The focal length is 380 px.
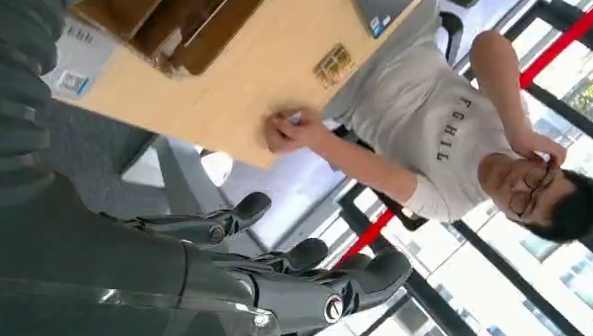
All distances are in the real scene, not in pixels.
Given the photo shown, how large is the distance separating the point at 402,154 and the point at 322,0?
1.977 ft

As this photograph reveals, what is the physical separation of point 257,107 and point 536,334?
3314mm

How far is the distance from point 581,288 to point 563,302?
0.564 ft

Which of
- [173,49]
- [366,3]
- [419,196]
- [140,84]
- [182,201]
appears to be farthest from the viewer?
[182,201]

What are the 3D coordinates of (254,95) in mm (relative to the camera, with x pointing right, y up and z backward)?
(-68, 119, -630)

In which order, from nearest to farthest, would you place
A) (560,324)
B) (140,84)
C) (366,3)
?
(140,84) < (366,3) < (560,324)

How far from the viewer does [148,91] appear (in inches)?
18.66

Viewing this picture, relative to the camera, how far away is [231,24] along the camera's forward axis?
0.32m

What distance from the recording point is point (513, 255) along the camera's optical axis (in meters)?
3.07

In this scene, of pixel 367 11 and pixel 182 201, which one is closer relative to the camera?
pixel 367 11

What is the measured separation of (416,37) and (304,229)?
2.82 m

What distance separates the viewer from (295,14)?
0.55 metres

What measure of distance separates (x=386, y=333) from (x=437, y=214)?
9.748 ft

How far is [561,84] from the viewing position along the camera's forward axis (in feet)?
10.03

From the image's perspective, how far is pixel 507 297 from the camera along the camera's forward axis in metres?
3.08

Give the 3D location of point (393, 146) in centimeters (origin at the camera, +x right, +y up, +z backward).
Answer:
(28.0, 6.3, -109.3)

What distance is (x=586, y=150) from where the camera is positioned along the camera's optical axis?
2907 mm

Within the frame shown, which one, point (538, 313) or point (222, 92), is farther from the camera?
point (538, 313)

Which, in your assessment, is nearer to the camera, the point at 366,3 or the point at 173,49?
the point at 173,49

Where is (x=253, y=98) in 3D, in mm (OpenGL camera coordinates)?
(-71, 114, -631)

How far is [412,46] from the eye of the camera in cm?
102.0

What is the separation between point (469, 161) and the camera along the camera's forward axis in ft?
3.17

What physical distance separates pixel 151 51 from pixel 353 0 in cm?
40.9
